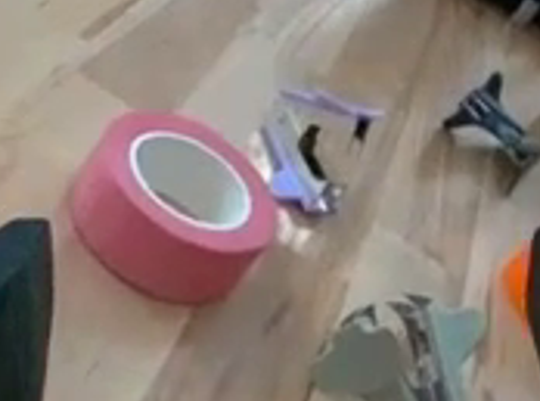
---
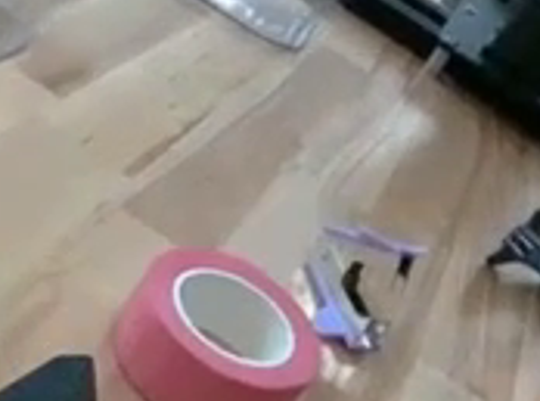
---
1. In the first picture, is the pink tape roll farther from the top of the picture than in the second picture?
no
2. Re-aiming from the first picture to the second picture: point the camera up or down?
up
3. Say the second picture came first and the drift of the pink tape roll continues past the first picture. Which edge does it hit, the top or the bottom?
the top
